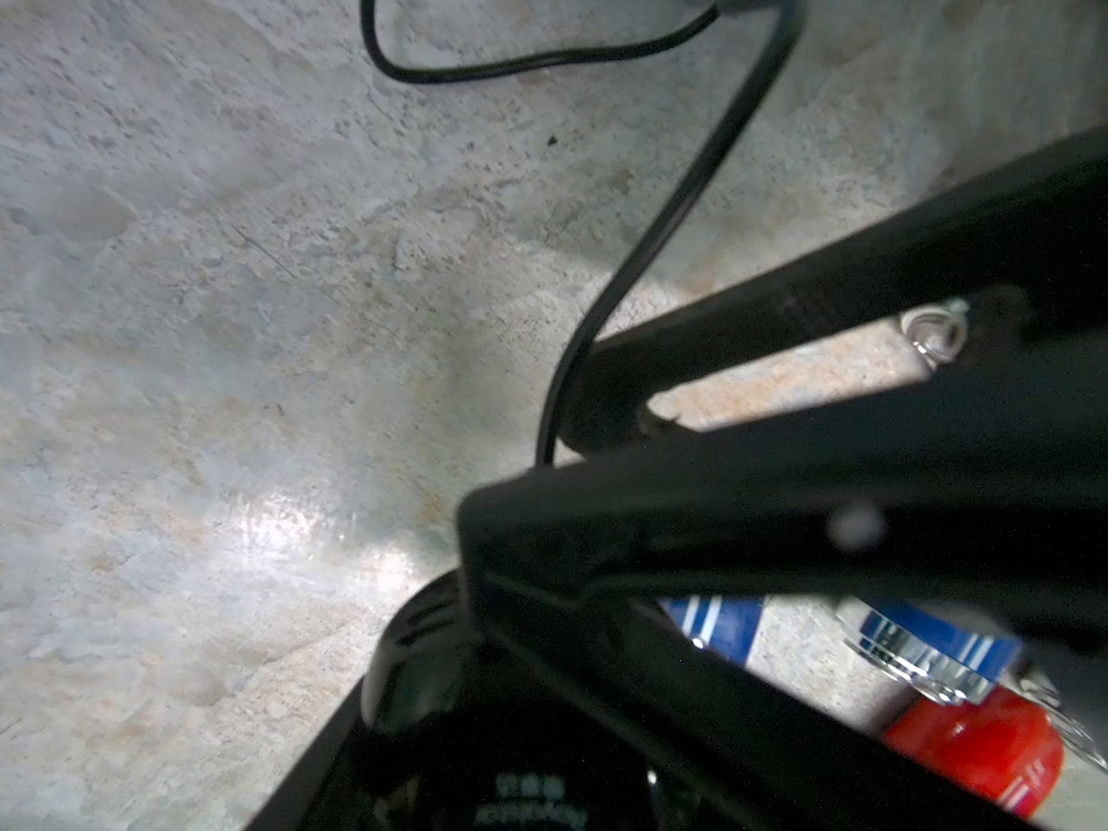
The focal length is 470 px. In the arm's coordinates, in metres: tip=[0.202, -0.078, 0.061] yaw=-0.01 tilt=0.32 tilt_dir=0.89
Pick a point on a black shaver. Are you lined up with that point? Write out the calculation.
Black shaver: pixel (423, 669)
Spot straight below the gripper: (497, 558)
Offset right in the image ~ -0.021 m
Offset up in the image ~ 0.015 m (measured parallel to the ground, though from here the point appears below the landing spot)
Image right, in the arm's axes = (cos(yaw), sin(yaw)) = (cos(-0.01), sin(-0.01)) = (1.000, -0.010)
Image up, in the arm's axes = (-sin(yaw), cos(yaw)) = (0.010, 1.000)
Move = offset right * image right + offset up * image up = -0.021 * (1.000, -0.010) + 0.015 * (0.010, 1.000) = (-0.021, 0.015) m
Target = tip + move = (0.202, -0.078) + (-0.021, 0.015) = (0.181, -0.063) m
Distance to move = sqrt((-0.021)**2 + 0.015**2) = 0.026 m
Lined up (within 0.02 m)? 0.026 >= 0.02, so no
